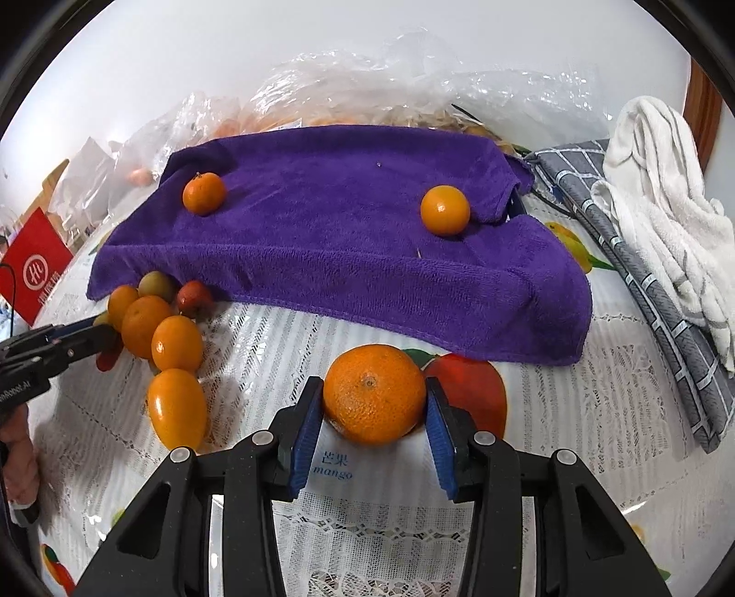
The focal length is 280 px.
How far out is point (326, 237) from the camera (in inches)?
7.35

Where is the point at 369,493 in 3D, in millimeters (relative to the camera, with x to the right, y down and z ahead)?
(-1, 75, 99)

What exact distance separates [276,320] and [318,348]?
1.24 inches

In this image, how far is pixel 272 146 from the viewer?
0.270m

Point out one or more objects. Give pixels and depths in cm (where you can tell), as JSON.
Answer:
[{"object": "white towel", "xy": [666, 198]}, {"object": "tangerine", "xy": [203, 193], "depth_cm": 19.8}, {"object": "grey checked cloth", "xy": [643, 275]}, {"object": "red box", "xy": [34, 263]}, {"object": "small orange", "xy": [445, 209], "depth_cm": 16.3}, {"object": "purple towel", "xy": [348, 230], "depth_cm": 19.0}]

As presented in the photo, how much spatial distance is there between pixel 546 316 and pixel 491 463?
0.083 meters

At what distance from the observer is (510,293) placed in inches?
4.55

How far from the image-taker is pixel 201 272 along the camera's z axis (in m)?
0.146

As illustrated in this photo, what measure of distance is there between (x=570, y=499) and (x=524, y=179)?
0.917 feet

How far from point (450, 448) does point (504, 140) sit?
33.8cm

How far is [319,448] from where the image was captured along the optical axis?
0.367ft

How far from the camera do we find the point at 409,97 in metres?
0.248

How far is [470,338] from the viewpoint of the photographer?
0.128m

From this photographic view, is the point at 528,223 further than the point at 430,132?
No

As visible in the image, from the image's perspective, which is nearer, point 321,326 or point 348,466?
point 348,466

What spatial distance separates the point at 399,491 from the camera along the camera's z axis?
10.0cm

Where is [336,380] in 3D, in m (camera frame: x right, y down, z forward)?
(-0.014, 0.026, 0.105)

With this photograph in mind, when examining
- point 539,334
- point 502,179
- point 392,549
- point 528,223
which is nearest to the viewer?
point 392,549
